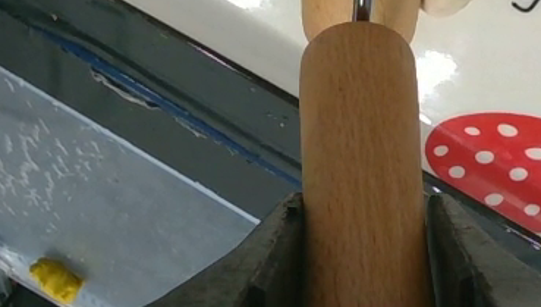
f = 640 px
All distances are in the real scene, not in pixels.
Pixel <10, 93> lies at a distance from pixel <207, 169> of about 5.8 inches.
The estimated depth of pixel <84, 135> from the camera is 17.3 inches.
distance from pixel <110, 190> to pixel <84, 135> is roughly 2.3 inches
